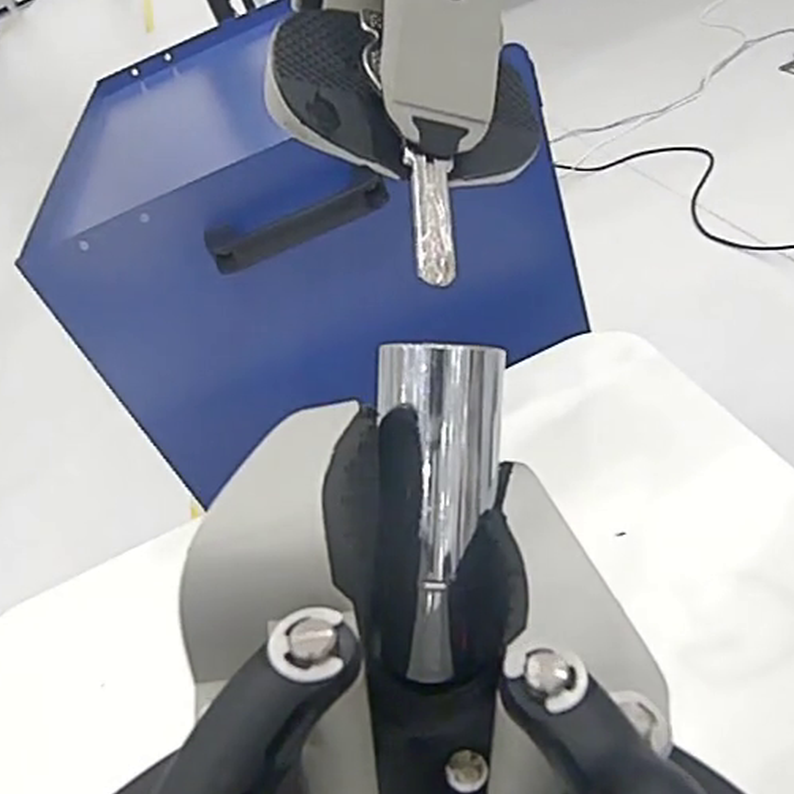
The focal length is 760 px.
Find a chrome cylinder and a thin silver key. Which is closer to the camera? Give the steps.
Chrome cylinder: at (451, 386), depth: about 10.9 cm
Thin silver key: at (429, 173), depth: about 14.4 cm
Compare the depths: 10.9 < 14.4
Closer to the camera: chrome cylinder
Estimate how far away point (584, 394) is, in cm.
57.5
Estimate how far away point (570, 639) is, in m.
0.096
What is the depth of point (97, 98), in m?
0.958
